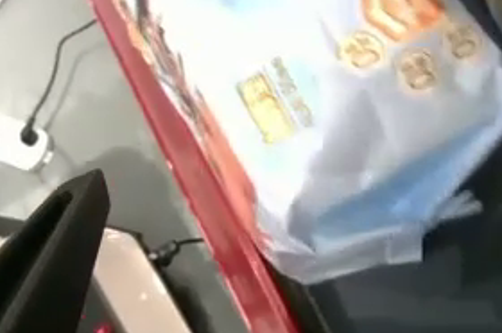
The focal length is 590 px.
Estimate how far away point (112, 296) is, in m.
0.966
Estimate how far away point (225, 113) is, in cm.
14.3
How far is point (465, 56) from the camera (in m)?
0.138
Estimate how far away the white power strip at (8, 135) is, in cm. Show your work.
Physical span ≈ 9.3 cm
Endpoints: (0, 160), (15, 118)
Apparent span = √((15 − 0)² + (160 − 118)²) = 45 px
Distance from the camera = focal length × physical span / apparent span = 590 × 9.3 / 45 = 121.9 cm
